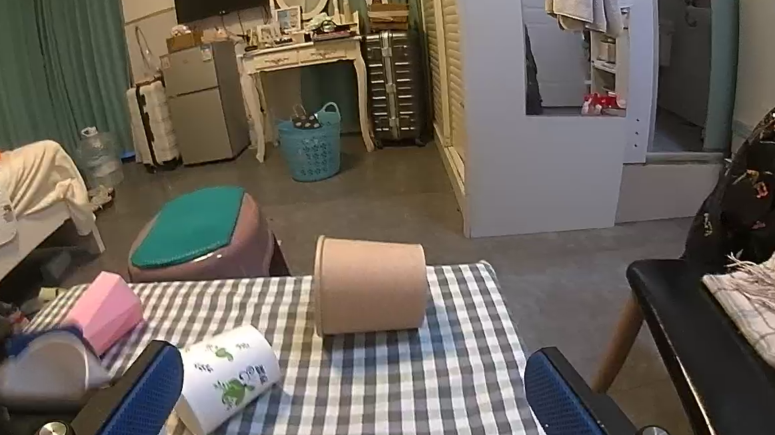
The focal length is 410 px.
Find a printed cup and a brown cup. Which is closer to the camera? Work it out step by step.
Printed cup: at (230, 380), depth ≈ 26.6 cm
Brown cup: at (370, 286), depth ≈ 31.8 cm
Compare the depths: 26.6 < 31.8
Closer to the camera: printed cup
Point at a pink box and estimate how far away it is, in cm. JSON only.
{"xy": [103, 313], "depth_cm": 35.3}
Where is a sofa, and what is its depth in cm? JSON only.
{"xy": [690, 346], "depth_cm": 33.1}
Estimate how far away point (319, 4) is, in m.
2.383
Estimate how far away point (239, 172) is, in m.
2.429
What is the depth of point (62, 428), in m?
0.062
